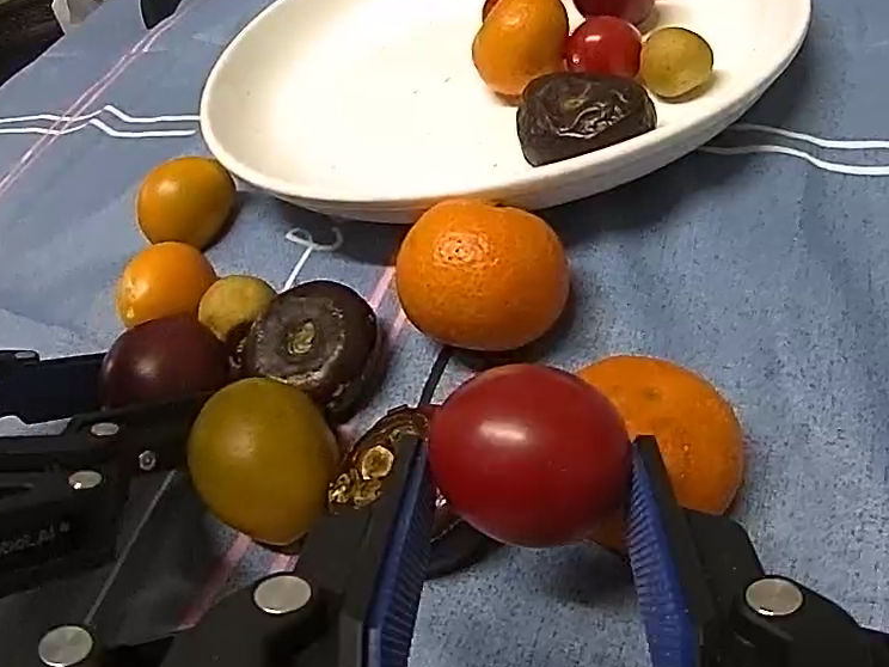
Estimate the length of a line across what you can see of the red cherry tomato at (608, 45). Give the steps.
Physical size ~ 2.7 cm
Endpoints: (568, 42), (640, 49)
Size in the image = sqrt((640 - 568)**2 + (49 - 42)**2) = 72 px
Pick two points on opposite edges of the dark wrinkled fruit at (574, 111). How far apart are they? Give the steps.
Physical size ~ 4.3 cm
Endpoints: (516, 129), (646, 91)
Size in the image = sqrt((646 - 516)**2 + (129 - 91)**2) = 135 px
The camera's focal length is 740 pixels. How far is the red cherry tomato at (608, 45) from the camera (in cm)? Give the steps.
Distance = focal length * physical size / size in the image = 740 * 2.7 / 72 = 27.8 cm
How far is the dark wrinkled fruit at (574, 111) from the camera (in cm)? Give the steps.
Distance = focal length * physical size / size in the image = 740 * 4.3 / 135 = 23.6 cm
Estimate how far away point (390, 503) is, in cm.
9.5
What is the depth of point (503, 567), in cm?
15.6
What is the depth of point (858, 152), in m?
0.228
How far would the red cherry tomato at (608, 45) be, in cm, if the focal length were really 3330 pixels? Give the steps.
Distance = focal length * physical size / size in the image = 3330 * 2.7 / 72 = 124.9 cm
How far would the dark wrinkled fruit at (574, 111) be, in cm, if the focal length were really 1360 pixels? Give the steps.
Distance = focal length * physical size / size in the image = 1360 * 4.3 / 135 = 43.3 cm
